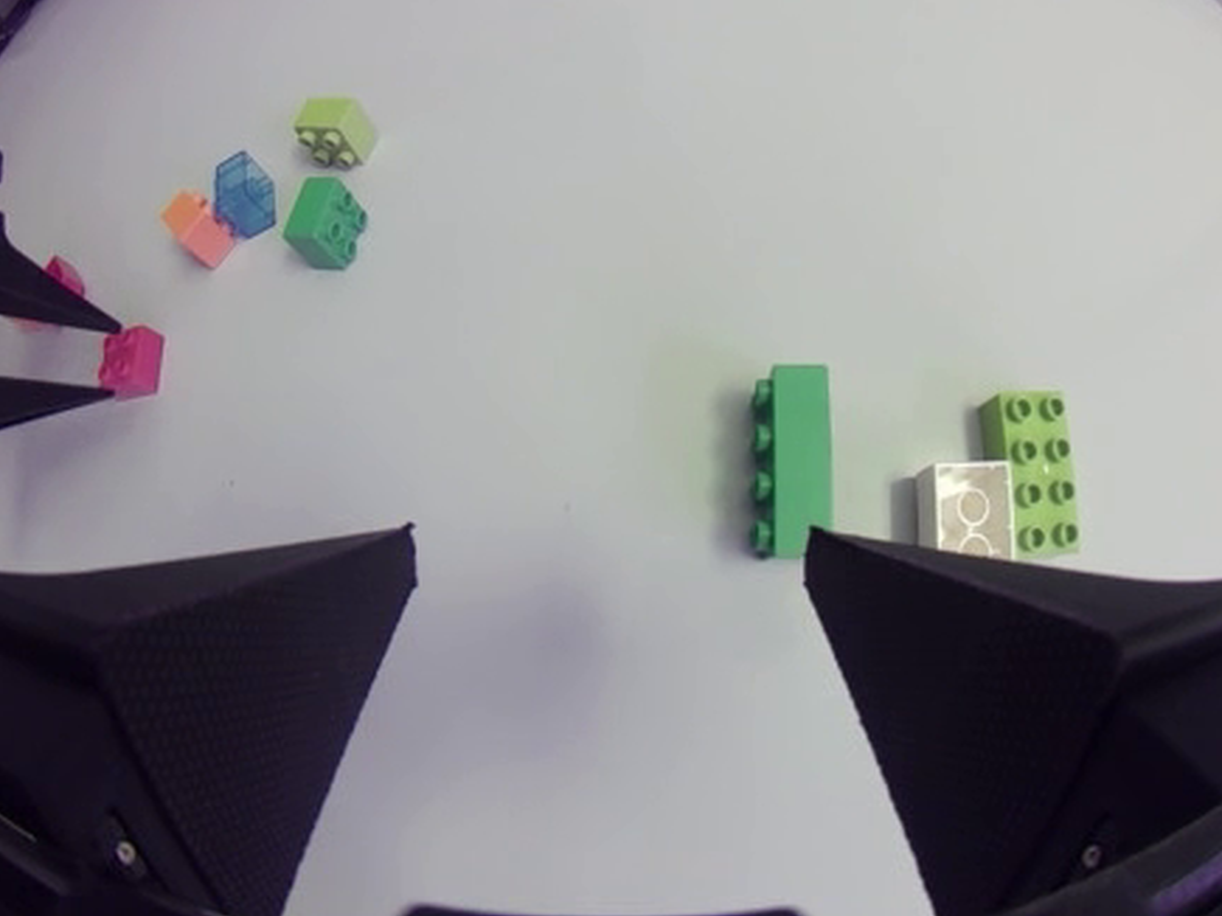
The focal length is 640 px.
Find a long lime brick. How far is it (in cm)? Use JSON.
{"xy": [1037, 459], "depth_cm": 19.6}
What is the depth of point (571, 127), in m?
0.283
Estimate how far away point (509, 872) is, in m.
0.185
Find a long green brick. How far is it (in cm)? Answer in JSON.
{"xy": [799, 456], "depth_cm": 19.5}
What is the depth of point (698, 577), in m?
0.216
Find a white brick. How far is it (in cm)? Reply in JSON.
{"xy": [967, 504], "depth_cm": 19.6}
